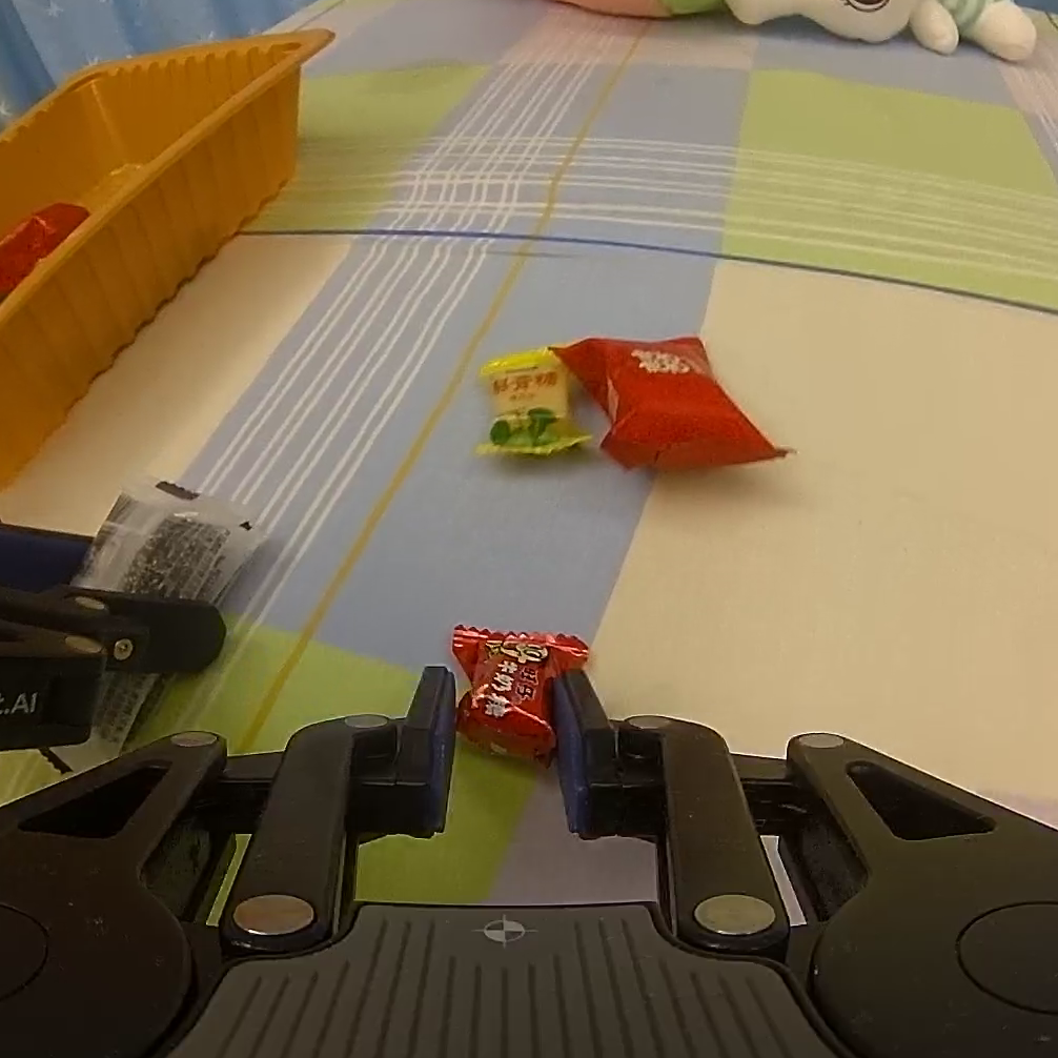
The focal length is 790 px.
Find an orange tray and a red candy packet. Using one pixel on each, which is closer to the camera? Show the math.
Orange tray: pixel (175, 148), depth ≈ 26.3 cm
Red candy packet: pixel (507, 666), depth ≈ 14.4 cm
Depths: 14.4 < 26.3
Closer: red candy packet
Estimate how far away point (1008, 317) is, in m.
0.22
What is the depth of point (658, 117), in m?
0.34
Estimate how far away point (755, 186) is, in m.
0.29
